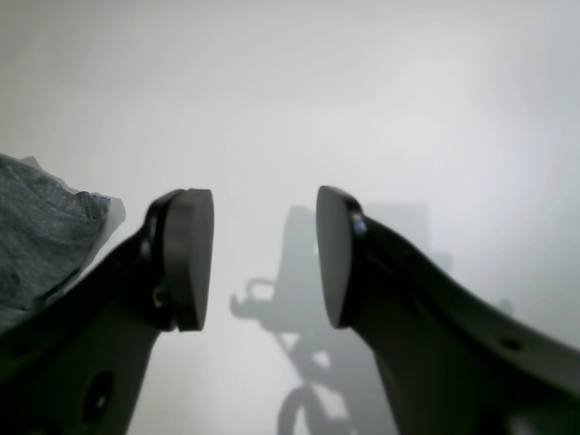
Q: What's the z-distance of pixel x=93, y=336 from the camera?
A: 60 mm
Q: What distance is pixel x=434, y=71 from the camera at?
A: 270 mm
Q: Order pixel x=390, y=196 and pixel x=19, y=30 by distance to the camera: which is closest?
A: Pixel x=390, y=196
